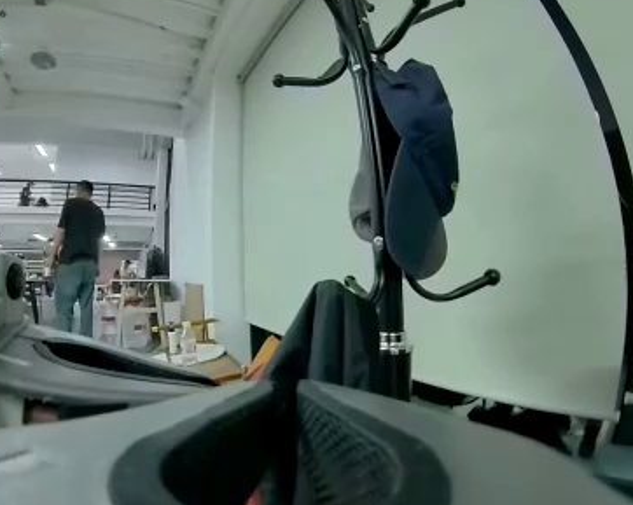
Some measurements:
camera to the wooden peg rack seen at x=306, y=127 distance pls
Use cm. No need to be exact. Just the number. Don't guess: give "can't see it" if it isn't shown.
can't see it

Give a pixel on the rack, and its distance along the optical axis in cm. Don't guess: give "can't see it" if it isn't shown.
x=376, y=123, 31 cm

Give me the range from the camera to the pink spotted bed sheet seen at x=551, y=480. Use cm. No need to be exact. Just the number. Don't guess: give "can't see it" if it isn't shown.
can't see it

